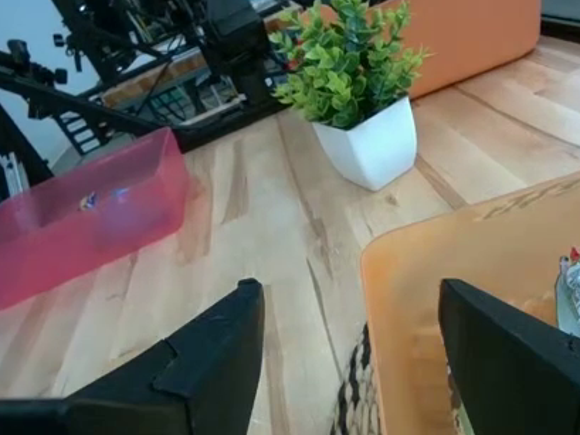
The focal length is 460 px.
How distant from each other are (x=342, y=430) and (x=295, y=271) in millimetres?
152

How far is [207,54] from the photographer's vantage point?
0.68m

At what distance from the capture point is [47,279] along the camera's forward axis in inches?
20.24

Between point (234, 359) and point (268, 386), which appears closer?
point (234, 359)

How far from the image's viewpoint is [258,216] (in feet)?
1.52

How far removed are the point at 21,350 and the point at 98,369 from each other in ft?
0.40

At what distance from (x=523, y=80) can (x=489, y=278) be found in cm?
32.9

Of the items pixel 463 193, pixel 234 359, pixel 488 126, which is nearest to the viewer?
pixel 234 359

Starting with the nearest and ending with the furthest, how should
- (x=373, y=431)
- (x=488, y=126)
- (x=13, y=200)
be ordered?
(x=373, y=431), (x=488, y=126), (x=13, y=200)

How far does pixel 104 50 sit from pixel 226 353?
233.8cm

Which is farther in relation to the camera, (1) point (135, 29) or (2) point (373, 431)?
(1) point (135, 29)

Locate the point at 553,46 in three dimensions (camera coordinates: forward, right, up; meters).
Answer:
(0.517, 0.307, 0.200)

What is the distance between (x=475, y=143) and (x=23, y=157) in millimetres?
640

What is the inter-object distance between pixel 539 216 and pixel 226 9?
544 mm

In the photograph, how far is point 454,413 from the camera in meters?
0.21

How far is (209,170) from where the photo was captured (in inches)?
24.84

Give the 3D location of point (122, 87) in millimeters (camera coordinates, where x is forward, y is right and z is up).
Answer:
(1683, -593, 464)

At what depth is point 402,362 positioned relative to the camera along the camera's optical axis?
0.22 m

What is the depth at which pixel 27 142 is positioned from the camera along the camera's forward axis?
70.9 cm

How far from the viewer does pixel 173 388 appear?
6.1 cm

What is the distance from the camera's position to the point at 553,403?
62 millimetres

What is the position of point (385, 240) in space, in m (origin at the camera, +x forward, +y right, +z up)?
(0.226, 0.047, -0.011)
